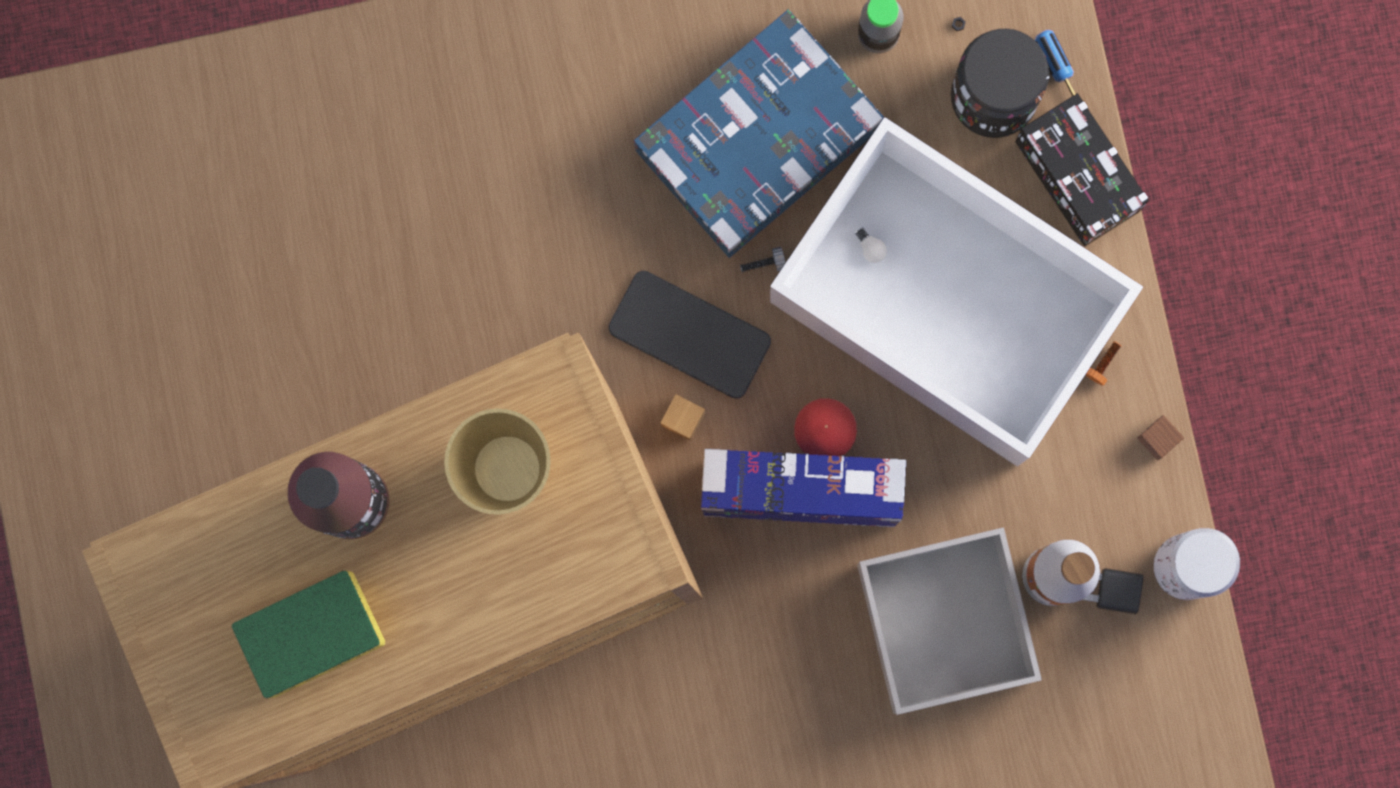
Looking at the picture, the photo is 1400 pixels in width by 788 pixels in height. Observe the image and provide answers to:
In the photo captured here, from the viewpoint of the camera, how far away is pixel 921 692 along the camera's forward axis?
8.992 ft

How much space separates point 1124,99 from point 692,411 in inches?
44.04

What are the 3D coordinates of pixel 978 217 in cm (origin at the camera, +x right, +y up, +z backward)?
(28.3, 17.9, -278.6)

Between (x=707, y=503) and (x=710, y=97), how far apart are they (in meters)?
0.423

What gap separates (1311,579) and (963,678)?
968 mm

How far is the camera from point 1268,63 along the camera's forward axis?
11.869 ft

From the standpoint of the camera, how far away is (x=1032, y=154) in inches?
108.26

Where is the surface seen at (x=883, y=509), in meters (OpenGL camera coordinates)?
(0.175, -0.110, -2.608)

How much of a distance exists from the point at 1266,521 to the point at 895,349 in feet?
3.196

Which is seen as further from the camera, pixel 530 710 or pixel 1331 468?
pixel 1331 468

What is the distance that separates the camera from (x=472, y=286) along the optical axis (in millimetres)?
2793

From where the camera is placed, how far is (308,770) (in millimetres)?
2679

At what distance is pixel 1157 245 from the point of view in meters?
3.597

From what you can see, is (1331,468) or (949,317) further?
(1331,468)

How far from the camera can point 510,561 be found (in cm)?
219.5

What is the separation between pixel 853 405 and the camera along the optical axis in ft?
9.099
